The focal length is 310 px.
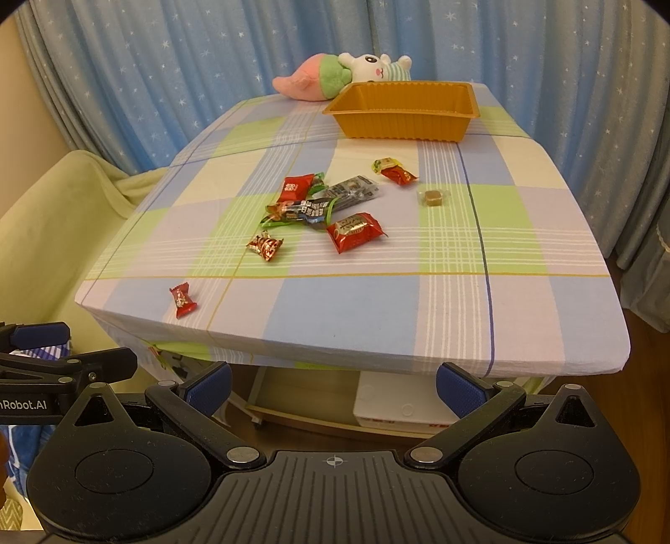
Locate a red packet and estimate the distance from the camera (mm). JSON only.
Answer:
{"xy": [354, 231], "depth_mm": 346}

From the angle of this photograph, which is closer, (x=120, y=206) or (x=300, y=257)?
(x=300, y=257)

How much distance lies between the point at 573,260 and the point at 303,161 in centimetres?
45.7

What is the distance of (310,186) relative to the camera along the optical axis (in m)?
0.44

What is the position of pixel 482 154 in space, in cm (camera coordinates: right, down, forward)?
(25.2, -23.0, 45.6)

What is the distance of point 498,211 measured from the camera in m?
0.36

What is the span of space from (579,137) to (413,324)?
113.5cm

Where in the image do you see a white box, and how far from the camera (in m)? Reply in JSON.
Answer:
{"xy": [398, 408], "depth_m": 0.688}

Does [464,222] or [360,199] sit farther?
[360,199]

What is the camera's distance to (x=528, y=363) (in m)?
0.24

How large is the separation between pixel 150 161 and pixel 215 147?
0.84 meters

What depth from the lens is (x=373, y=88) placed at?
1.951ft

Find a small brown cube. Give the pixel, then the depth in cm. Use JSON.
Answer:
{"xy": [432, 198], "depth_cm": 38.6}

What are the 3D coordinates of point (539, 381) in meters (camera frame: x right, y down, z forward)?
(0.204, 0.091, 0.254)

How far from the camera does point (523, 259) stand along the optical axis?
0.31 m

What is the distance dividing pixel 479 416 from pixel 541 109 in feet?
3.90

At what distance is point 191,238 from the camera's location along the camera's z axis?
447 mm

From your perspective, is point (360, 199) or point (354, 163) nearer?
point (360, 199)

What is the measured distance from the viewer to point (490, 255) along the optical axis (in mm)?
322

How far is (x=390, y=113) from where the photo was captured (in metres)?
0.46
